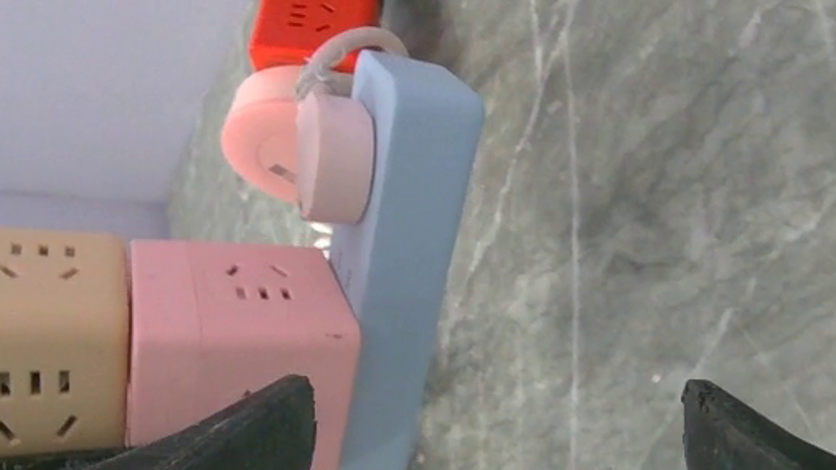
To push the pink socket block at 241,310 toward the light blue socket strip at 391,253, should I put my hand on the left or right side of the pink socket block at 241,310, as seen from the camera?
left
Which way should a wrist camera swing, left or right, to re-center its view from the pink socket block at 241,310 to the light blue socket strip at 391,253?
right
